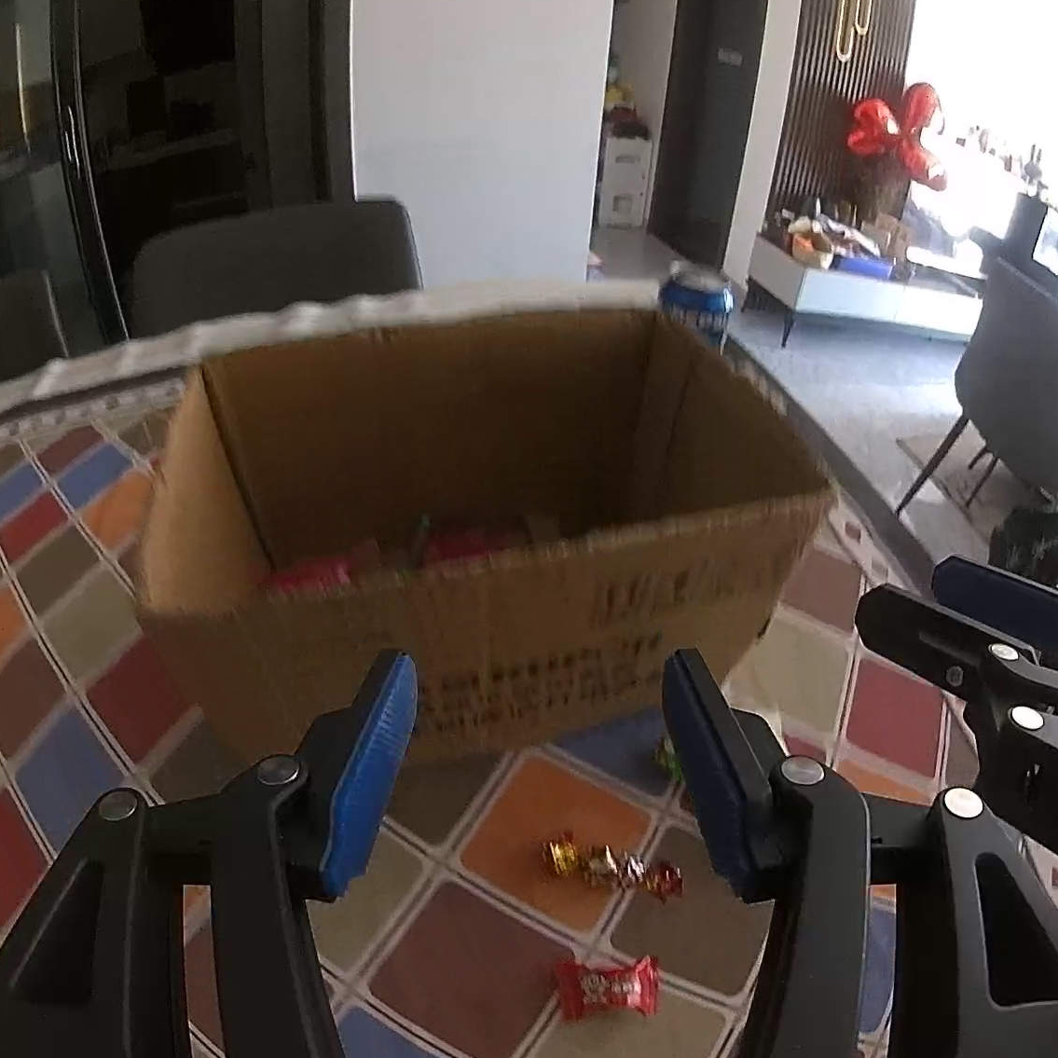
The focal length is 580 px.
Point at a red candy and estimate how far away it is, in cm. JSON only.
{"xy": [589, 990], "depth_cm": 17.0}
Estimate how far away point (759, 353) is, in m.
2.158
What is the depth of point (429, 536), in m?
0.336
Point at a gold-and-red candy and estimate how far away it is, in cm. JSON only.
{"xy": [594, 863], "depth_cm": 20.6}
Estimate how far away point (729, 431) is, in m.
0.245
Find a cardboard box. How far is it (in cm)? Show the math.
Location: (687, 501)
Endpoints: (459, 321), (505, 746)
Apparent size = sqrt((505 - 459)^2 + (746 - 321)^2) = 427 px
True size: about 19.3 cm
Depth = focal length * true size / apparent size = 580 * 19.3 / 427 = 26.2 cm
